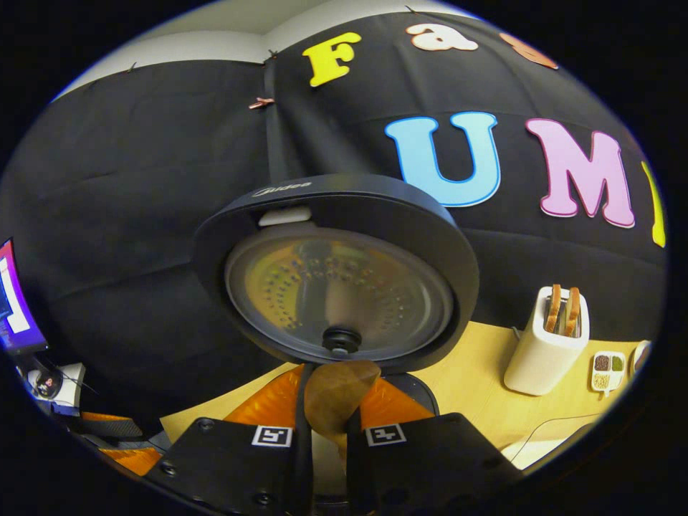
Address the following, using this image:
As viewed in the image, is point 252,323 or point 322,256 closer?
point 322,256

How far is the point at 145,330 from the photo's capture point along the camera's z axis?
65.5 centimetres

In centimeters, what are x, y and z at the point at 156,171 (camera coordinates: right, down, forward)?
(-73.1, -40.1, 62.2)

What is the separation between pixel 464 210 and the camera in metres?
0.64

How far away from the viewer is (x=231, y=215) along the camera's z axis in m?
0.12

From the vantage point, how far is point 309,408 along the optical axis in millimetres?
77

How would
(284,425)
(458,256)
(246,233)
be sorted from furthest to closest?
(246,233) → (458,256) → (284,425)

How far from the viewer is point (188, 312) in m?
0.86

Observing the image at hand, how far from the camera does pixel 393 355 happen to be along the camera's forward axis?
0.22 meters

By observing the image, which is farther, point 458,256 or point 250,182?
point 250,182

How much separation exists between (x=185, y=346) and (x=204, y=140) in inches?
42.45

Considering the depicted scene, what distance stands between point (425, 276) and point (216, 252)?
145 millimetres

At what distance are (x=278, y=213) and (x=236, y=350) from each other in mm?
1241

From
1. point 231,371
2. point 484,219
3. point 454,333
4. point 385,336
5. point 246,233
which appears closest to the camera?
point 246,233

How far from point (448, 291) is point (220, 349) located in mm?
1232

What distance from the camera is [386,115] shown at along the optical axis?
0.58 m

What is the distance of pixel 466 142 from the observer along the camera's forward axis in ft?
1.76

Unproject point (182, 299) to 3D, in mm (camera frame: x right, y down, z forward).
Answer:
(-729, 210, 842)

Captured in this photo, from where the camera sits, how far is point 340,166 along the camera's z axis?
2.320 feet

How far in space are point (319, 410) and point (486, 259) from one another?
753mm

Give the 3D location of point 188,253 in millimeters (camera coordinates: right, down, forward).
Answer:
(-685, -28, 849)

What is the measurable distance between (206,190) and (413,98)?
885 millimetres

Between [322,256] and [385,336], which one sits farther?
[385,336]
